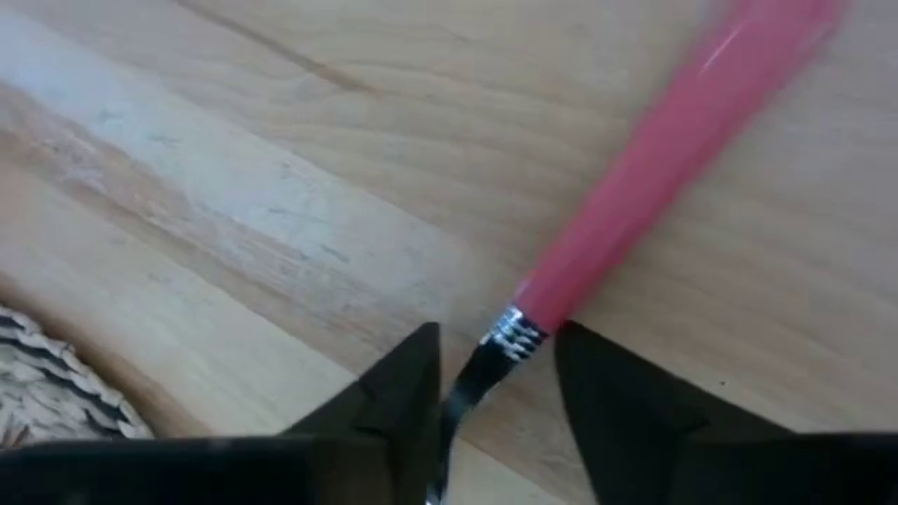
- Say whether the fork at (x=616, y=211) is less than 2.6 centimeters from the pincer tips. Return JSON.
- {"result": false}
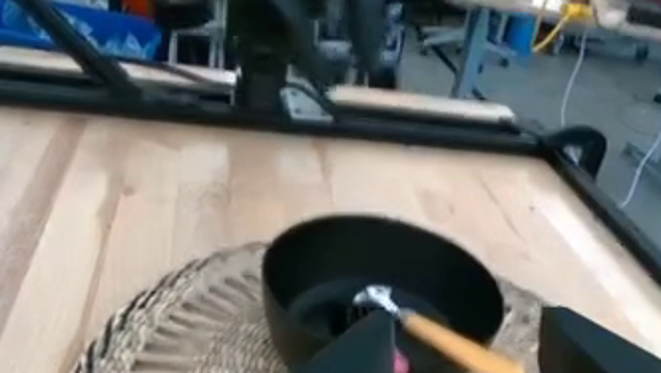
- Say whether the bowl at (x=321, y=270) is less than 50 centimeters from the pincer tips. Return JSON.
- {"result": true}
